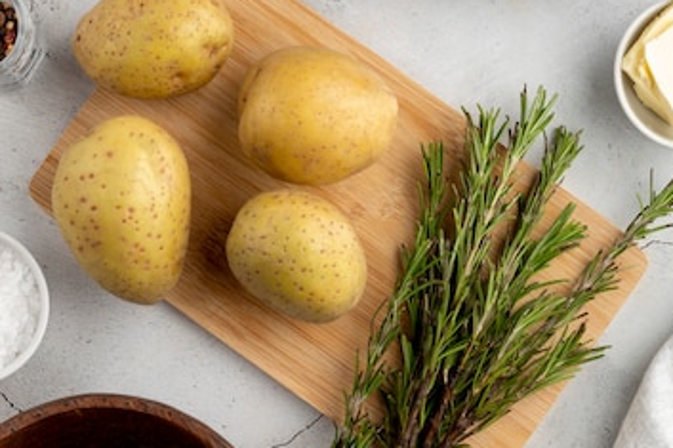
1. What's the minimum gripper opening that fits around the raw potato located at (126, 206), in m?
0.057 m
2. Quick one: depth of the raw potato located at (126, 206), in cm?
75.0 cm
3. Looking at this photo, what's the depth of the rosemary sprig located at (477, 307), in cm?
80.9 cm
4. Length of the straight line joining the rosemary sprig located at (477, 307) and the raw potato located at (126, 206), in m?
0.164 m
